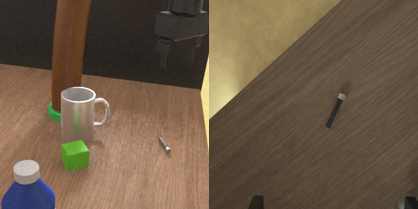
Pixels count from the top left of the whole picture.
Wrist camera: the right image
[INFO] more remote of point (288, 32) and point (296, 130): point (288, 32)
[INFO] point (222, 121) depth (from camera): 12.7 inches
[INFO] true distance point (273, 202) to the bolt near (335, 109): 6.5 inches
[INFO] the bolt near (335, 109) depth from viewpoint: 12.2 inches
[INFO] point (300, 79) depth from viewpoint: 12.3 inches
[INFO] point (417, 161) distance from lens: 13.1 inches
